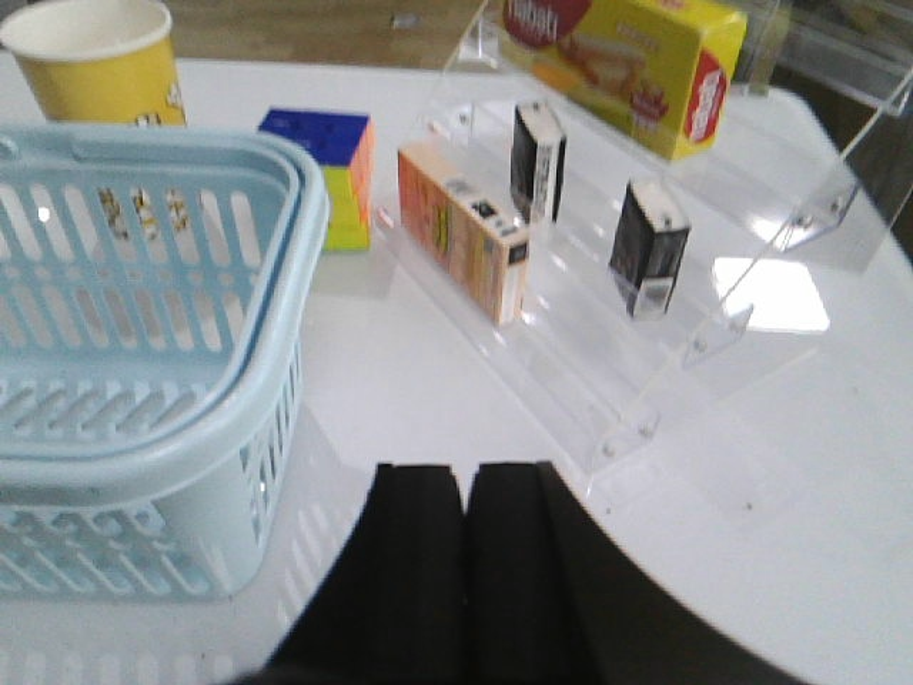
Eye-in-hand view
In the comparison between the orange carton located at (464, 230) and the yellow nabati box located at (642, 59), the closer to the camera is the yellow nabati box.
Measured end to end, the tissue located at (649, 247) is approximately 8.1 cm.
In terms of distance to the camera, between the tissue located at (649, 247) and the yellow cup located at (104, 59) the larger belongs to the yellow cup.
